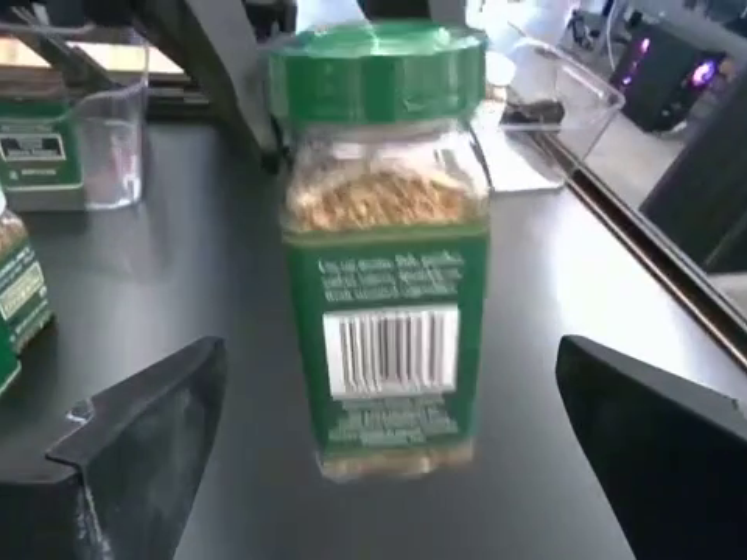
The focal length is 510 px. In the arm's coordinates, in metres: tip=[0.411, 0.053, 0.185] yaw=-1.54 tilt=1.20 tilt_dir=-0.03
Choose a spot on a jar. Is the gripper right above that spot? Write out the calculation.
Jar: at (382, 234)
Going straight down, the gripper lands at: (404, 362)
Offset right in the image ≈ -0.010 m
Offset up in the image ≈ 0.007 m
Image right, in the arm's axes = (cos(yaw), sin(yaw)) = (cos(-1.54), sin(-1.54)) = (0.031, -1.000)
Image up, in the arm's axes = (-sin(yaw), cos(yaw)) = (1.000, 0.031)
Move = offset right * image right + offset up * image up = -0.010 * (0.031, -1.000) + 0.007 * (1.000, 0.031) = (0.007, 0.010) m
New position = tip + move = (0.411, 0.053) + (0.007, 0.010) = (0.418, 0.063) m
Length of the move = sqrt(0.007^2 + 0.010^2) = 0.012 m
Lined up (within 0.02 m)? 0.012 < 0.02, so yes
